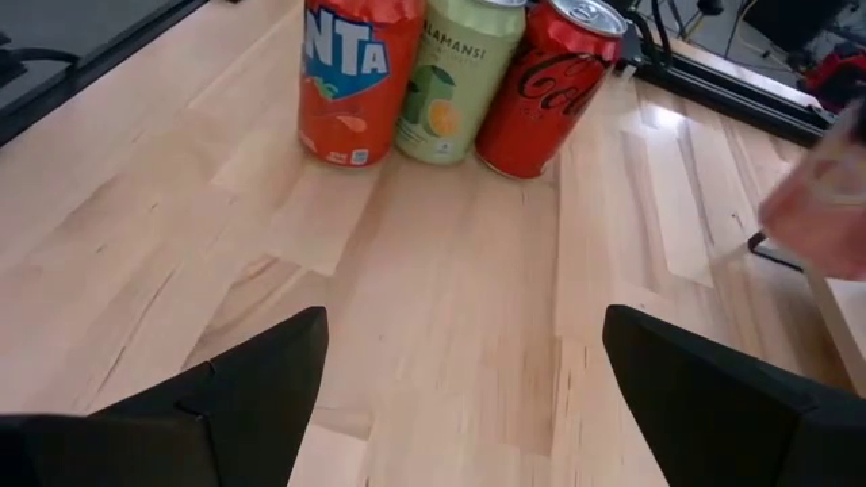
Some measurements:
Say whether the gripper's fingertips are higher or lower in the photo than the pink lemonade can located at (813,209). lower
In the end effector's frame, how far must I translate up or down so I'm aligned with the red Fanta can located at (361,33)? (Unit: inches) 3.1 up
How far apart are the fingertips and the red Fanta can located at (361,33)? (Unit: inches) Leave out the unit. 7.0
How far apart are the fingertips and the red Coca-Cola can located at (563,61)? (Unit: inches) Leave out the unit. 8.7
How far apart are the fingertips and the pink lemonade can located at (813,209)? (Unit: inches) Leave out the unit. 8.8
